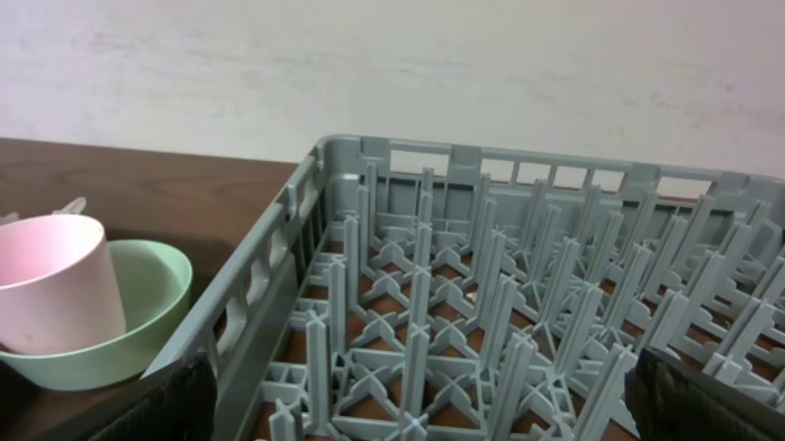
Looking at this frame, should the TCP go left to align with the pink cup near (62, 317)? Yes.
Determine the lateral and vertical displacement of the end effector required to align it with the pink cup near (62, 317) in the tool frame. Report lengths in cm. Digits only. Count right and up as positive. -20, -7
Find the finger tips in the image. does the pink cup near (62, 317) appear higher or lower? Higher.
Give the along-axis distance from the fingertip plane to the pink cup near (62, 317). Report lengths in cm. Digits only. 13
